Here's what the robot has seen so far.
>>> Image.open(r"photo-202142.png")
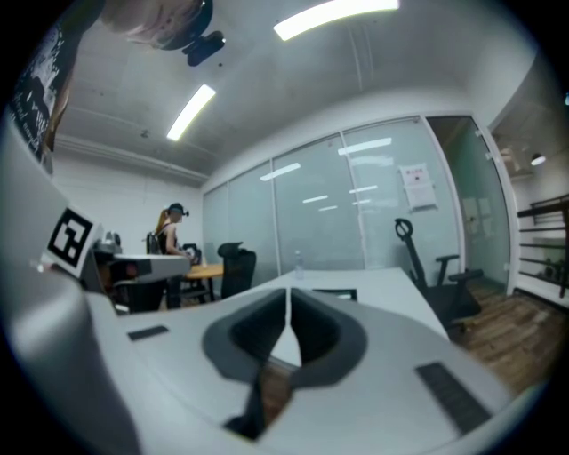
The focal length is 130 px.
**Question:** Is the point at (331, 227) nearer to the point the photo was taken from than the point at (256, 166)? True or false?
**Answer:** True.

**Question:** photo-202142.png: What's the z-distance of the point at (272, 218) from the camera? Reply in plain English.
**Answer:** It's about 189 cm away.

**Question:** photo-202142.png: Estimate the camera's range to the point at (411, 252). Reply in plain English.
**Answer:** Estimated at 71 cm.

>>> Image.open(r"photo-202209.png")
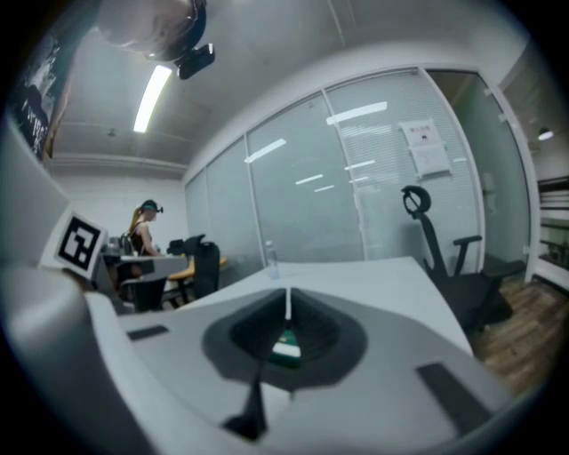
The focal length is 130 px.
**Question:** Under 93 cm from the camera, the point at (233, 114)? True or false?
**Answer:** False.

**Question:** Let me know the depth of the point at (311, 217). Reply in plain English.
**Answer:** Roughly 121 cm from the viewpoint.

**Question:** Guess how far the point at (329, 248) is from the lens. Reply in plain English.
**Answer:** Roughly 114 cm.

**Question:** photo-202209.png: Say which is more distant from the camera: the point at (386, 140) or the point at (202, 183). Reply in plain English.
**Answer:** It's the point at (202, 183).

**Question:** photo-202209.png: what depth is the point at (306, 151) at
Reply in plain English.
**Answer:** The depth is 118 cm.

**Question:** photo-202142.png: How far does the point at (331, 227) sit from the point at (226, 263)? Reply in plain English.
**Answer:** 121 cm or so.

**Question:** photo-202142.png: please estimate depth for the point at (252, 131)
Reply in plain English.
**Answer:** Somewhere near 231 cm.

